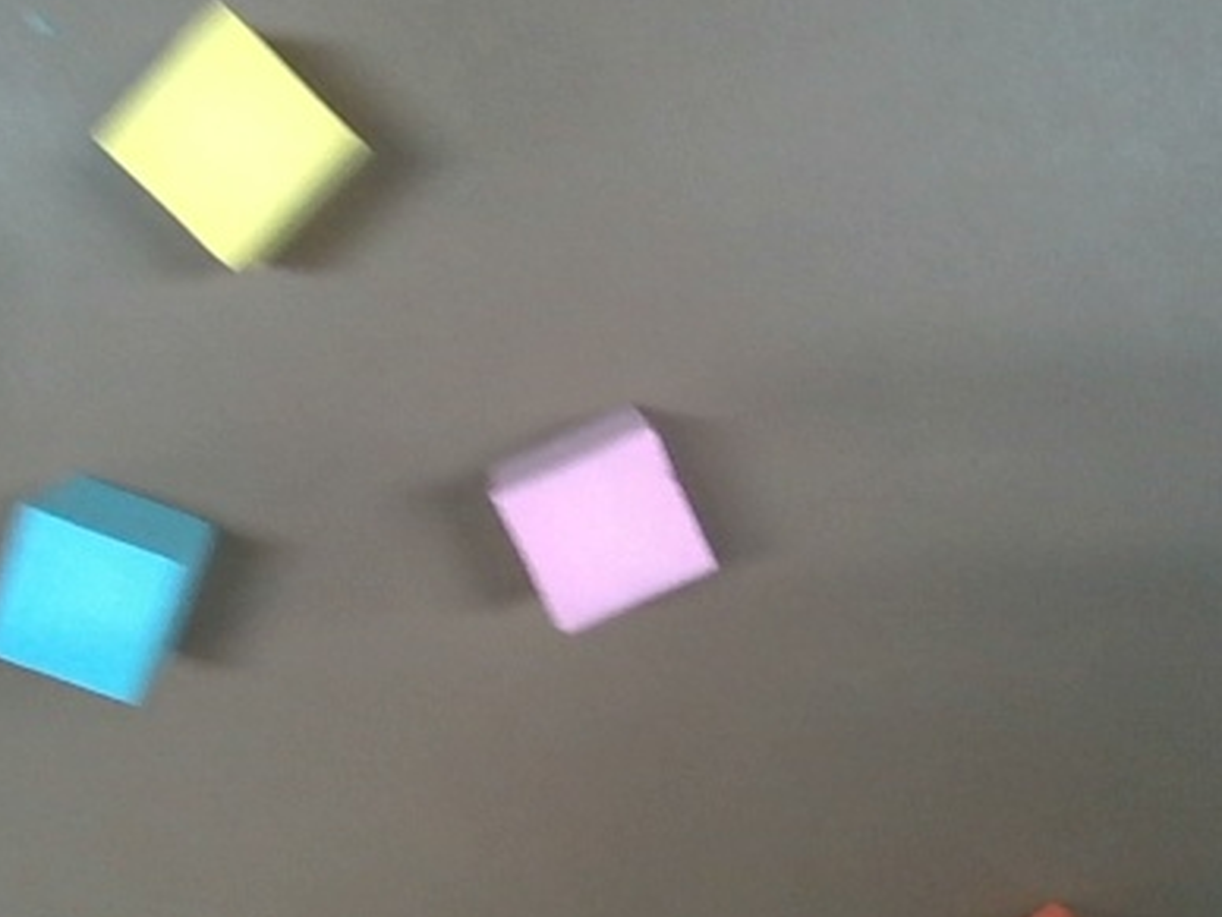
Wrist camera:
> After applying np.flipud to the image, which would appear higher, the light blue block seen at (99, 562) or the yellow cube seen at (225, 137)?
the light blue block
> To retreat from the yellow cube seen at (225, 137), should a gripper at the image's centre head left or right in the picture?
right
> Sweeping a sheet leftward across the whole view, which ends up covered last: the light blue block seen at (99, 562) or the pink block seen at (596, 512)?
the light blue block
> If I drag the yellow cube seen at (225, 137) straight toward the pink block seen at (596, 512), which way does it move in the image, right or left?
right
